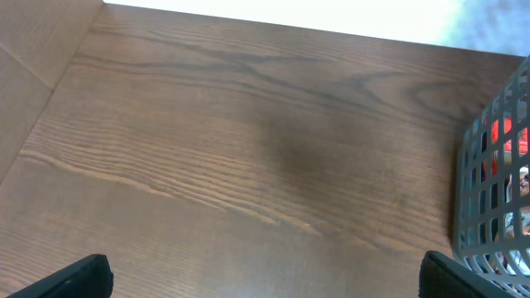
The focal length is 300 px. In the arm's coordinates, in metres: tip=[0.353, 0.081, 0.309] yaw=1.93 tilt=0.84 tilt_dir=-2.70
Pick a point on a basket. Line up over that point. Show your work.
Basket: pixel (499, 227)
Spot straight below the gripper: (273, 283)
Gap right in the image ~ 0.207 m
Gap up in the image ~ 0.045 m
Image right, in the arm's axes = (cos(yaw), sin(yaw)) = (cos(1.93), sin(1.93)) = (-0.352, 0.936)
Image up, in the arm's axes = (-sin(yaw), cos(yaw)) = (-0.936, -0.352)
Move = gap right * image right + gap up * image up = 0.207 * (-0.352, 0.936) + 0.045 * (-0.936, -0.352) = (-0.115, 0.178) m
Target = tip + move = (0.353, 0.081) + (-0.115, 0.178) = (0.238, 0.259) m
Distance to move = sqrt((-0.115)**2 + 0.178**2) = 0.212 m
Lined up to begin with (within 0.02 m)? 0.212 >= 0.02, so no
